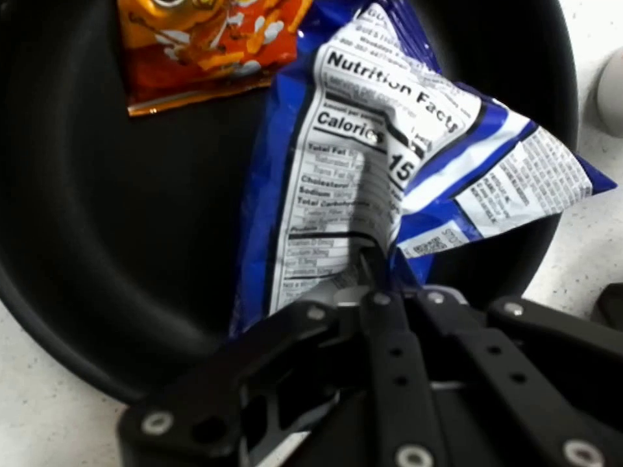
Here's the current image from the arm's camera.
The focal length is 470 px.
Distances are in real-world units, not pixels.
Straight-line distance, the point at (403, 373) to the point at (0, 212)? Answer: ~8.0 inches
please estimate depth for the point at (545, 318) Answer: ~4.6 inches
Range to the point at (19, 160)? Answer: ~8.9 inches
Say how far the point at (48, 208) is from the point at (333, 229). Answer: ~6.6 inches
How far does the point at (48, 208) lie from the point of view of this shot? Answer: ~9.6 inches
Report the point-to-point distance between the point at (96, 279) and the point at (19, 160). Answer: ~2.9 inches
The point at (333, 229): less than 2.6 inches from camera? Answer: no
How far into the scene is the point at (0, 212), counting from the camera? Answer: ~8.3 inches
